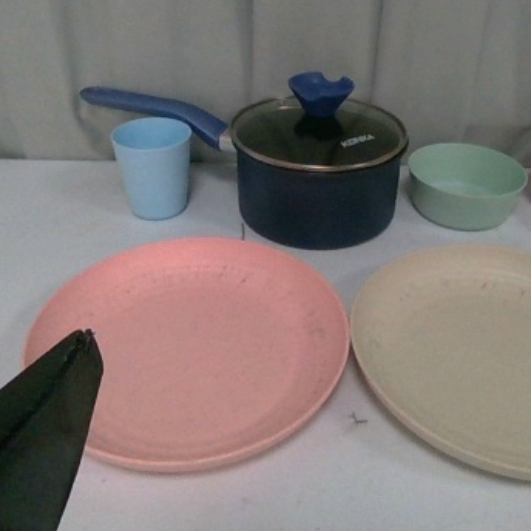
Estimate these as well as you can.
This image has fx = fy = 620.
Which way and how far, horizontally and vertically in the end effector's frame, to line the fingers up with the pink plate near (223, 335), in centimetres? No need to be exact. Move the gripper 5 cm left and 25 cm down.
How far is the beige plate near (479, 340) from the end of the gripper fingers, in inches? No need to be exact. The beige plate near (479, 340) is 16 in away.
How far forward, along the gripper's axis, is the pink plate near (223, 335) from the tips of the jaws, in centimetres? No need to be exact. 28 cm along the approach axis.
